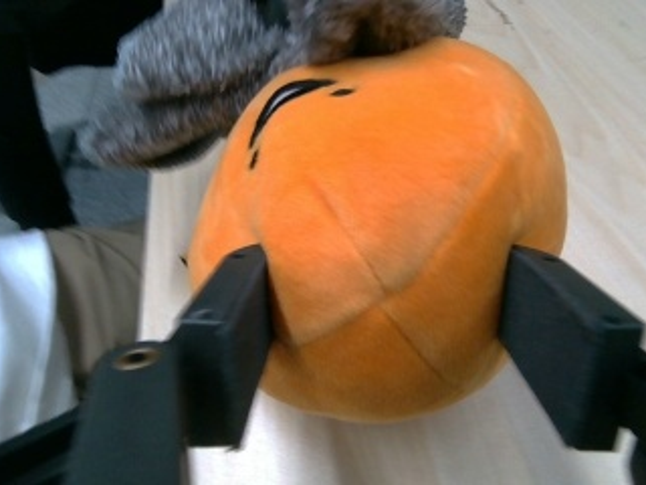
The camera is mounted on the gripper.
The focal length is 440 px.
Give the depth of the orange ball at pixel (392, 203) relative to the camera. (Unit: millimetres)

85 millimetres

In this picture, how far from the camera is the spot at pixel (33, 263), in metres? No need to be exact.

0.30 metres

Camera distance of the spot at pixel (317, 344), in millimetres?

89 millimetres

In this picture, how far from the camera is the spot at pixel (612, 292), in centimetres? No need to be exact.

18 centimetres

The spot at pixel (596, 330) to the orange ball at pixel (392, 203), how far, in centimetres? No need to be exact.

4 centimetres

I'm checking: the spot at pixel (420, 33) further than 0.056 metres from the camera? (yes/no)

Yes

